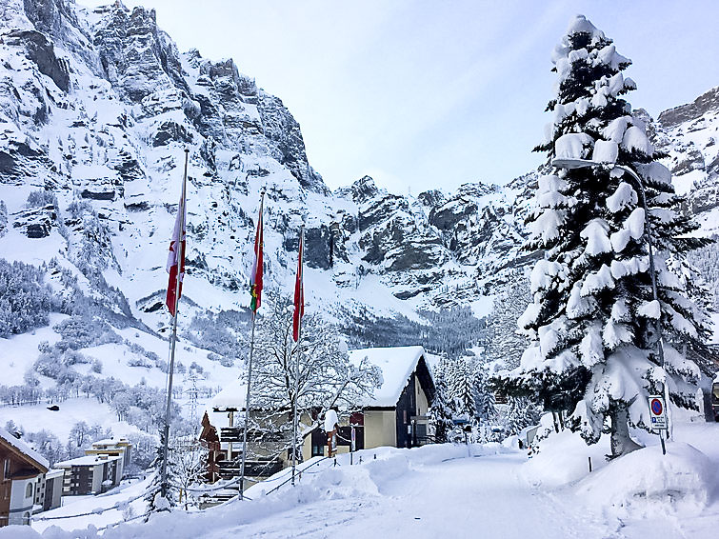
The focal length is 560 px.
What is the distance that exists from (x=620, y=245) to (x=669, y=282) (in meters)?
1.60

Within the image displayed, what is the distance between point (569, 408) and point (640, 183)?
21.1 ft

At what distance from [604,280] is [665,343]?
2.44m

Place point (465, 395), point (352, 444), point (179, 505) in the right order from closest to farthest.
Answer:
point (179, 505) → point (352, 444) → point (465, 395)

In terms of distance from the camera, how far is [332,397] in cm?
3025

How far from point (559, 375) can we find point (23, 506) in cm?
2277

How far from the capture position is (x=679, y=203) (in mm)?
15680

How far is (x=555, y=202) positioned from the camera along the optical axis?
16109 millimetres

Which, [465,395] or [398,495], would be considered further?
[465,395]

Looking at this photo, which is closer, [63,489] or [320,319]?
[320,319]

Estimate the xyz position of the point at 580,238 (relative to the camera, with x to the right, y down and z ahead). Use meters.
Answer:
(6.32, -0.89, 16.09)

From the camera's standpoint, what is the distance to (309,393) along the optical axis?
30797 mm

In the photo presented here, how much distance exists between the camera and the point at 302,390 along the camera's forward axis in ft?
97.3

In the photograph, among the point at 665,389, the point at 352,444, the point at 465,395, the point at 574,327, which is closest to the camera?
the point at 665,389

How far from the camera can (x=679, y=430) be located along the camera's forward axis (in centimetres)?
2484

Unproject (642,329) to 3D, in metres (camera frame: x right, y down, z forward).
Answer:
(7.60, 1.63, 15.12)

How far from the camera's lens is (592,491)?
13.3m

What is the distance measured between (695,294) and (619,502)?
73.8 ft

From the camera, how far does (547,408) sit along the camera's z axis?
16141mm

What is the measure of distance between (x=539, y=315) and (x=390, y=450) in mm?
14189

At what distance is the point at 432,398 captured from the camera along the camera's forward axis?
4819 centimetres

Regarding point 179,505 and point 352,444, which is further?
point 352,444

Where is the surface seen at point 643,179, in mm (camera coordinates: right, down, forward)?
(7891, -2502, 15641)
